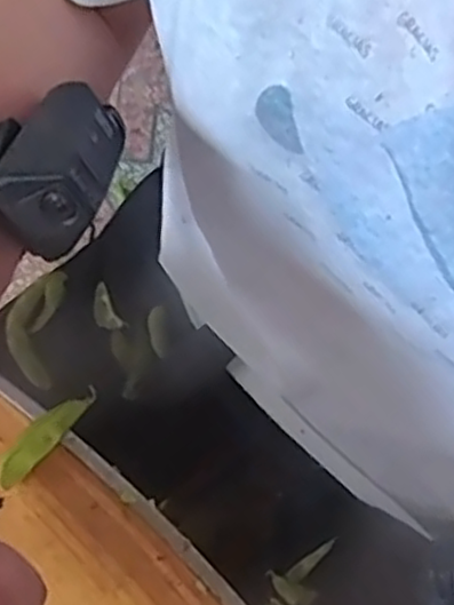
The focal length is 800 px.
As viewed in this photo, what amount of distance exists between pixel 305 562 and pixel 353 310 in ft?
0.677

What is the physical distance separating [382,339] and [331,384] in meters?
0.057

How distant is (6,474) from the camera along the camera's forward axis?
279 mm

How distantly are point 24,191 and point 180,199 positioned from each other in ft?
0.557

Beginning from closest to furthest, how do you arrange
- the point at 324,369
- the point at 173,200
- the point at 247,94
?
1. the point at 247,94
2. the point at 324,369
3. the point at 173,200

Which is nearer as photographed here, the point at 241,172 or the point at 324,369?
the point at 241,172

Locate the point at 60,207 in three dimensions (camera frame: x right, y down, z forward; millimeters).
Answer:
(-52, -29, 255)

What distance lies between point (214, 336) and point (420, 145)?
202 mm

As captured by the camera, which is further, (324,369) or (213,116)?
(324,369)

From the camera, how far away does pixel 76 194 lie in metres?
0.254

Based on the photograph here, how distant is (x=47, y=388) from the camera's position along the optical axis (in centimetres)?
49.7

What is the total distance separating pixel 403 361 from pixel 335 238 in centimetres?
5.9

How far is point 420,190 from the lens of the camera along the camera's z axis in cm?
24.7

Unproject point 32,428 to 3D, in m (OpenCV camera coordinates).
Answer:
(-0.069, 0.045, 0.285)

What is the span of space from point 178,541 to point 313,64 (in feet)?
0.540

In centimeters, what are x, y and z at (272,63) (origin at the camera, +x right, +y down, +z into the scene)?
(1.4, -7.4, 25.7)

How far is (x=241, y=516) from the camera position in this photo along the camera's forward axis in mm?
516

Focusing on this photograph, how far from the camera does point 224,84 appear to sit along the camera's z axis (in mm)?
272

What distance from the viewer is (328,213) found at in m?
0.279

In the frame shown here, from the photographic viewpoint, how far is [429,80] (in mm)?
228

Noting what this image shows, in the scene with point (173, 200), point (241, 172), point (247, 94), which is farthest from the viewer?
point (173, 200)

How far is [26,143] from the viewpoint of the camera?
266 millimetres
